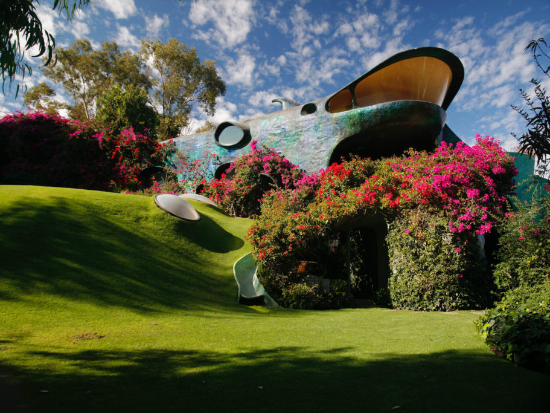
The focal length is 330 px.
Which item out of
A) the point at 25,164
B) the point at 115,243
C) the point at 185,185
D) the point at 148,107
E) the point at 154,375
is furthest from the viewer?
the point at 148,107

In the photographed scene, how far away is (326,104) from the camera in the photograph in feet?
52.5

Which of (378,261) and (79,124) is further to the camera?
(79,124)

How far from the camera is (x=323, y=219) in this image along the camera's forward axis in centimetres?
833

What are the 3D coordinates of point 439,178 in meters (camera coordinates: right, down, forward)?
(3.67, -0.63, 7.31)

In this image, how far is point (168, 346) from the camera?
4.20m

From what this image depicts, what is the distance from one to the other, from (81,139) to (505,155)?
18.4 meters

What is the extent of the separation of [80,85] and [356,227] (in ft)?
103

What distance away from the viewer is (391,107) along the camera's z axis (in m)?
14.0

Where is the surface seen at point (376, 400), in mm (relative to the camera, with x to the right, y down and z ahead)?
(839, 1602, 2728)

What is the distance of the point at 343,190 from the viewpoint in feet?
33.1

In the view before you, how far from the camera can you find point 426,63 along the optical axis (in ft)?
47.4

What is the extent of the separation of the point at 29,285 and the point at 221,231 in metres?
6.29

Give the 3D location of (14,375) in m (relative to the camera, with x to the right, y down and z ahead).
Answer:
(-2.35, 1.52, 3.04)

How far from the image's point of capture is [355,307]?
27.2 ft

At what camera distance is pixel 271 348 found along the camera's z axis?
4252 millimetres

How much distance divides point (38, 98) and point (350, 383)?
126ft

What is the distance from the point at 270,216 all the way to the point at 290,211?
2.00 feet

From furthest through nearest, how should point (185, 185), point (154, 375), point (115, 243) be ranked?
1. point (185, 185)
2. point (115, 243)
3. point (154, 375)

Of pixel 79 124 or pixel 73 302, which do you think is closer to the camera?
pixel 73 302

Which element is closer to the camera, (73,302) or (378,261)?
(73,302)

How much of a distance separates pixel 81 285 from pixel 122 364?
339cm

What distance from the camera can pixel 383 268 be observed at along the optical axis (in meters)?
10.2
